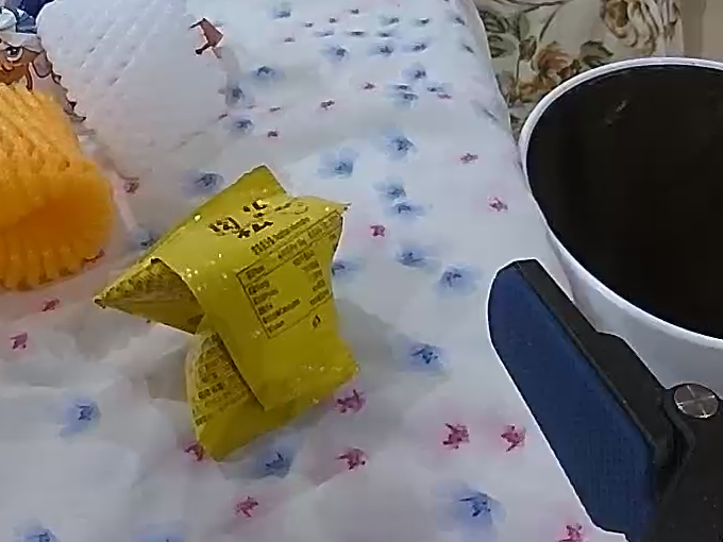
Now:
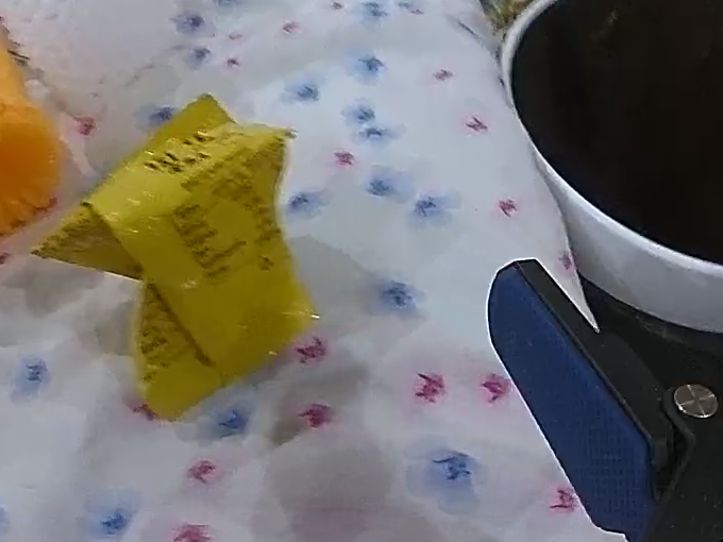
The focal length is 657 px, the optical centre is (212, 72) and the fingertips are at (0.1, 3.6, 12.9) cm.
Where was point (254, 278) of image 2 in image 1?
[305, 334]
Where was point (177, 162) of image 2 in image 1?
[240, 226]
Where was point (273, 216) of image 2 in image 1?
[326, 279]
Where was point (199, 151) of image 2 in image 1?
[261, 218]
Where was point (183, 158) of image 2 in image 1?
[246, 224]
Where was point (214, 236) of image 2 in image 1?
[274, 295]
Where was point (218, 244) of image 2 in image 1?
[277, 303]
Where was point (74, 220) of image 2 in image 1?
[141, 274]
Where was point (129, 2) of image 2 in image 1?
[183, 72]
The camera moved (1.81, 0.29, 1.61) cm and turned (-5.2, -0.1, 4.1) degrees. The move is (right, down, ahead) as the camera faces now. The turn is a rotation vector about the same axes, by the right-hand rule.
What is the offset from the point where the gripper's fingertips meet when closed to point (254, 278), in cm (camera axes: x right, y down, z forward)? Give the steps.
Same point in image 1: (305, 334)
Lens distortion: too large to triangulate
Depth ≈ 14.3 cm
Right of the camera = (x - centre x) · depth / focal length = (254 - 212) · 14.3 / 657 = 0.9 cm
Down from the camera = (y - centre y) · depth / focal length = (278 - 72) · 14.3 / 657 = 4.5 cm
Offset = (right, down, depth) - fingertips = (0.9, 4.5, 14.3) - (0.1, 3.6, 12.9) = (0.8, 0.9, 1.4) cm
Between the fingers? maybe
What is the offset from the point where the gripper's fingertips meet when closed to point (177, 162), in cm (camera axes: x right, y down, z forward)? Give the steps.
Same point in image 1: (240, 226)
Lens distortion: small
Corrected for the turn = (240, 226) rotated by (5.2, 0.1, -4.1) degrees = (249, 162)
Parallax in x = 249 - 177 = 72 px
Pixels from centre = 249 - 212 = 37 px
Depth = (focal length · move right - pixels from centre · move ahead) / parallax = (657 · 1.81 - 37 · 1.61) / 72 = (1189.17 - 59.57) / 72 = 1129.6 / 72 = 15.7 cm
Right of the camera = (x - centre x) · depth / focal length = (177 - 212) · 15.7 / 657 = -0.8 cm
Down from the camera = (y - centre y) · depth / focal length = (162 - 72) · 15.7 / 657 = 2.2 cm
Offset = (right, down, depth) - fingertips = (-0.8, 2.2, 15.7) - (0.1, 3.6, 12.9) = (-0.9, -1.4, 2.8) cm
Between the fingers? no
